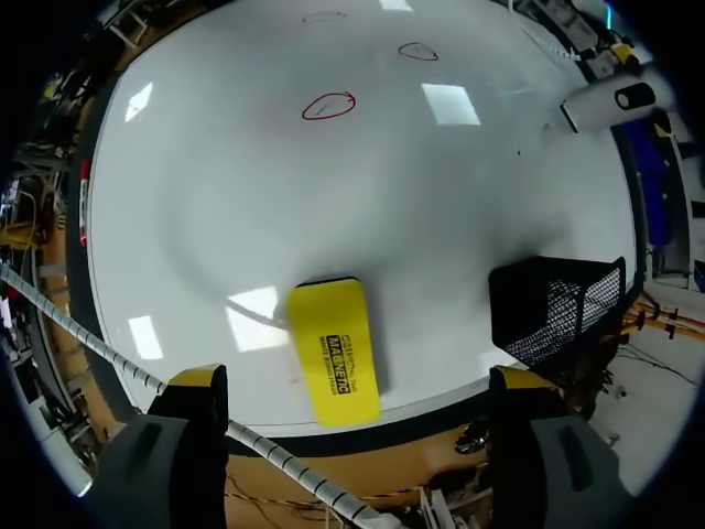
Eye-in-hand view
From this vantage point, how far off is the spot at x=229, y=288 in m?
0.160 m
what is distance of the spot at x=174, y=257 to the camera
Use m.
0.155 m
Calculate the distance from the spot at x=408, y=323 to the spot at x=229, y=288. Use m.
0.140 m
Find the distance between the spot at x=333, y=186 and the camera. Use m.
0.159 m
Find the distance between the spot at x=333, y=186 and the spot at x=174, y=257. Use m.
0.149 m
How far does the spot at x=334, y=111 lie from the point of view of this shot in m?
0.153 m
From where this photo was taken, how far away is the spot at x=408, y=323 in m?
0.171 m
